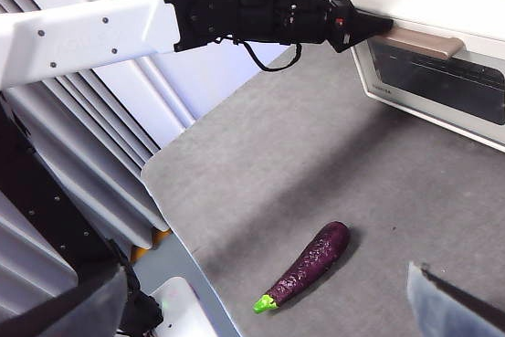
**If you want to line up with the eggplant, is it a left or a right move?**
right

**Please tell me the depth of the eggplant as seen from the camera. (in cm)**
55.5

